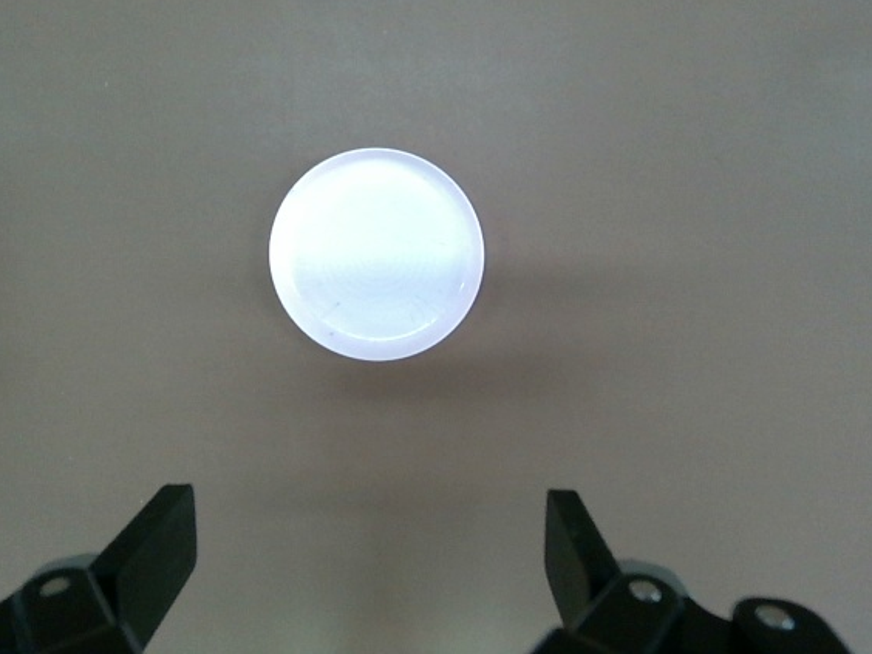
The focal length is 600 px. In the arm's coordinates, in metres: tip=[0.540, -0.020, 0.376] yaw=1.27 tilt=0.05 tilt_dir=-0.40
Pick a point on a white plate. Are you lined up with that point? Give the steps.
White plate: pixel (374, 235)
Going straight down, the gripper lands at: (400, 285)
Gap right in the picture ≈ -0.022 m
Gap up in the picture ≈ 0.044 m
Picture right, in the arm's axes = (cos(yaw), sin(yaw)) = (cos(1.27), sin(1.27)) = (0.296, 0.955)
Picture up, in the arm's axes = (-sin(yaw), cos(yaw)) = (-0.955, 0.296)
Move = gap right · picture right + gap up · picture up = -0.022 · (0.296, 0.955) + 0.044 · (-0.955, 0.296) = (-0.049, -0.008) m
New position = tip + move = (0.540, -0.020) + (-0.049, -0.008) = (0.491, -0.028) m
Length of the move = √((-0.049)² + (-0.008)²) = 0.050 m
Lined up (within 0.02 m)? 0.050 ≥ 0.02, so no
